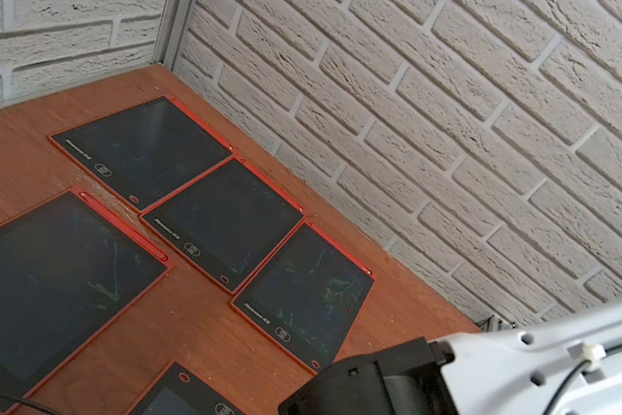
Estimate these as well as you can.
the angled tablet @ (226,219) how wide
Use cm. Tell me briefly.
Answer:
13.8 cm wide.
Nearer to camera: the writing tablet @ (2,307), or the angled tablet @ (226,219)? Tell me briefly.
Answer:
The closer one is the writing tablet.
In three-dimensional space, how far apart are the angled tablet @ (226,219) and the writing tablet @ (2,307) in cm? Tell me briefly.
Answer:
They're about 26.6 cm apart.
